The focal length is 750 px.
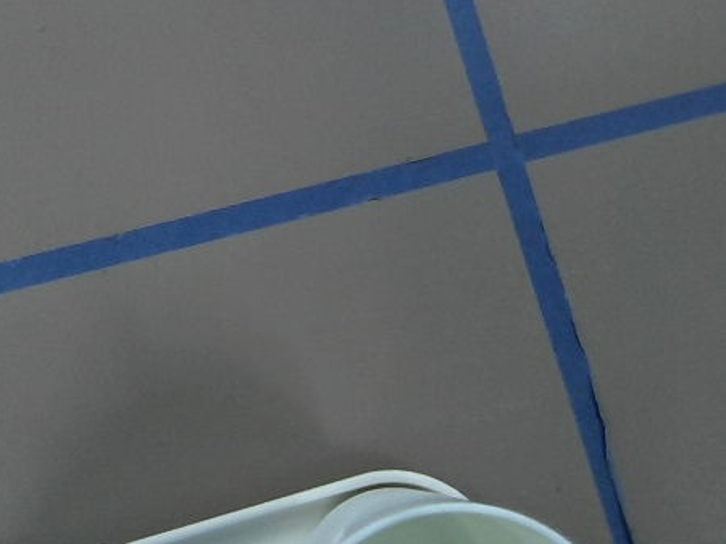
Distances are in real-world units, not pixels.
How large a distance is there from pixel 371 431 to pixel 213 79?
12.7 centimetres

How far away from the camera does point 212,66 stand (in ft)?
0.816

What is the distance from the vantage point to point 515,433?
24.6cm

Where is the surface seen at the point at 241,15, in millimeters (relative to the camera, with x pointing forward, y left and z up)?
(252, 42, 88)

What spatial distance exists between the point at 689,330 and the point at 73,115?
216 millimetres

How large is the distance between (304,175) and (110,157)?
0.064 metres

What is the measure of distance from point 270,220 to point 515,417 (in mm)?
101

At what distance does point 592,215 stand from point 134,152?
154mm

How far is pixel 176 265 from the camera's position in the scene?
240mm

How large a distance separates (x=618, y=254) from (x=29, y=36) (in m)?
0.211

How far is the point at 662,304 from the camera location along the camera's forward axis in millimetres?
257

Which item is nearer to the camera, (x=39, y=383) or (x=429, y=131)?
(x=39, y=383)

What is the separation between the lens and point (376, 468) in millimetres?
240

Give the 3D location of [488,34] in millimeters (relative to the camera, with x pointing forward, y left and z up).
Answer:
(261, -43, 82)

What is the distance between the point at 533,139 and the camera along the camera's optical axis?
0.847 feet

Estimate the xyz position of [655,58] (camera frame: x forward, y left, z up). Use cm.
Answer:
(26.6, -10.2, 7.4)

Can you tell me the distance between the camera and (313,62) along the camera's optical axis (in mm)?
253

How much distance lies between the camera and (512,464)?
24.5cm

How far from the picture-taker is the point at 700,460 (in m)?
0.252

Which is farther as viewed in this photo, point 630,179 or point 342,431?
point 630,179
